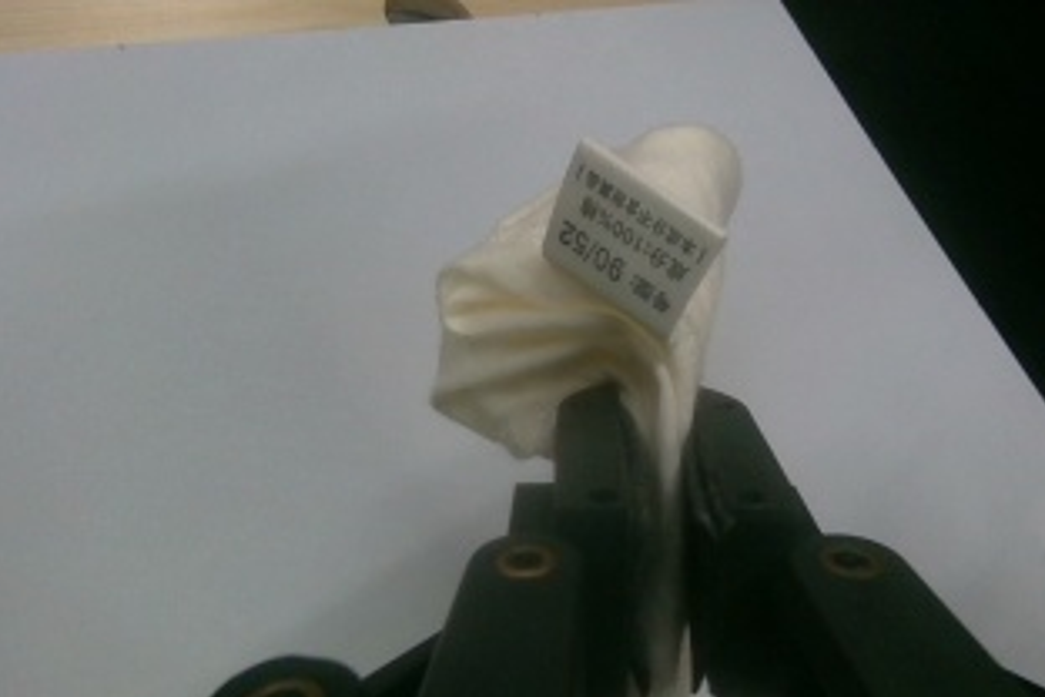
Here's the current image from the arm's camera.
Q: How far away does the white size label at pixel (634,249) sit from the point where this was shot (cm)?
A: 9.3
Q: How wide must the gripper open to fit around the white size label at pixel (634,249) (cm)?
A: 2.2
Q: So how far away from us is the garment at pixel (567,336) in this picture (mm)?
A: 106
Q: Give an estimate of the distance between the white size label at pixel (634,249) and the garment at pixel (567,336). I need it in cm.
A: 1.8
